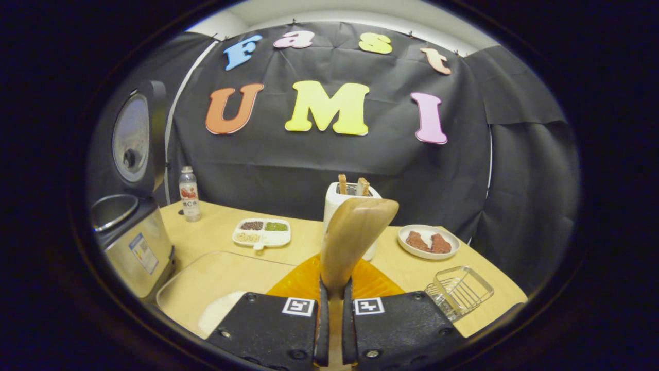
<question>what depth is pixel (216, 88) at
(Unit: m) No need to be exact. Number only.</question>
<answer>0.54</answer>
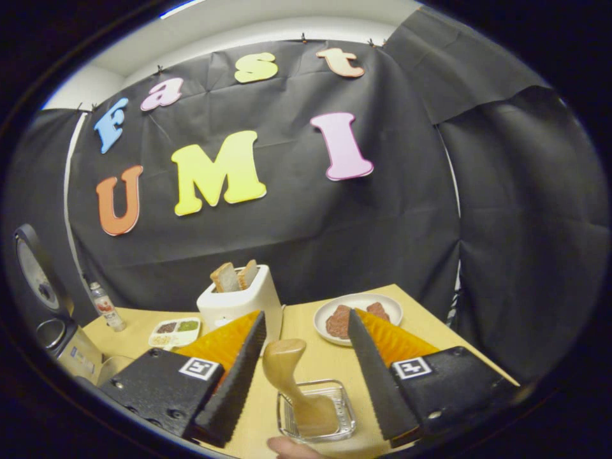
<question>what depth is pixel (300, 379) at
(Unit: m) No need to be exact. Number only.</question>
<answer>0.25</answer>
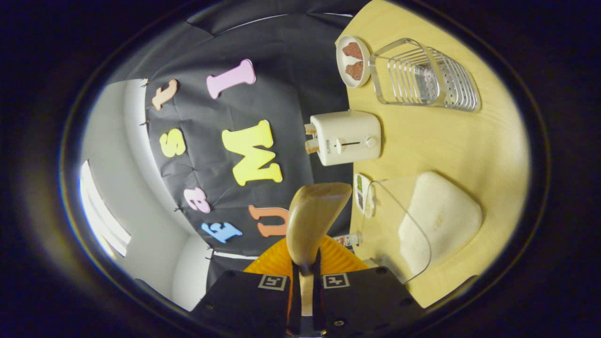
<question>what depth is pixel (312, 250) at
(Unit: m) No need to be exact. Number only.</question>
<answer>0.08</answer>
